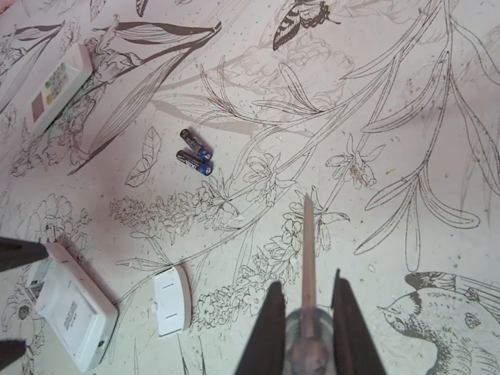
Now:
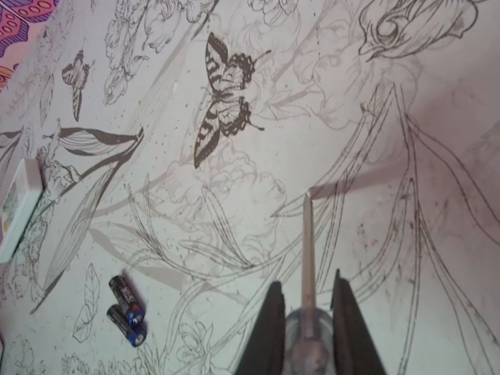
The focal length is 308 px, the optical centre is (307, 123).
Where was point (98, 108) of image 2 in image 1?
[169, 7]
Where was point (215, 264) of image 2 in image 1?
[287, 113]
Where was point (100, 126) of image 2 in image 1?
[170, 21]
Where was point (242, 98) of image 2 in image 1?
[322, 2]
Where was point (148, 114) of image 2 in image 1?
[228, 12]
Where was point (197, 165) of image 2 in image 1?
[275, 48]
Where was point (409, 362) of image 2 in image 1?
[432, 152]
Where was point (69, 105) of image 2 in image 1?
[131, 3]
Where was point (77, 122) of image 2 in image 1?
[140, 17]
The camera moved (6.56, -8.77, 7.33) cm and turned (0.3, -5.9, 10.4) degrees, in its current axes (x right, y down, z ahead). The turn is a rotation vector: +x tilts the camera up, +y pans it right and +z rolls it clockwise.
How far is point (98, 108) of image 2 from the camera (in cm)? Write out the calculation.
In image 1: (169, 7)
Lens distortion: small, but non-square pixels can throw off triangulation
Depth by eye ≈ 31.8 cm
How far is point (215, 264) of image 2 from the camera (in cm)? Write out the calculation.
In image 1: (287, 113)
Lens distortion: small, but non-square pixels can throw off triangulation
Depth by eye ≈ 19.1 cm
